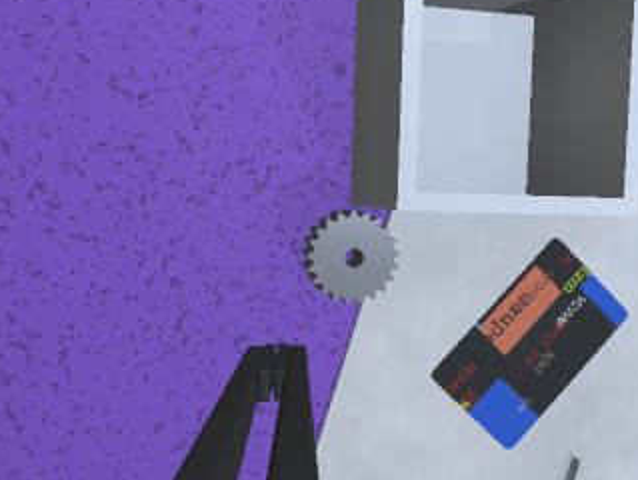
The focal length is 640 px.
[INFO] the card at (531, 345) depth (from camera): 29 centimetres
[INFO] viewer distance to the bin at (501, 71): 27 centimetres
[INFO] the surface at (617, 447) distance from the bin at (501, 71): 19 centimetres
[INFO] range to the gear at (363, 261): 25 centimetres
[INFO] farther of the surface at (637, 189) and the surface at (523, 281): the surface at (523, 281)
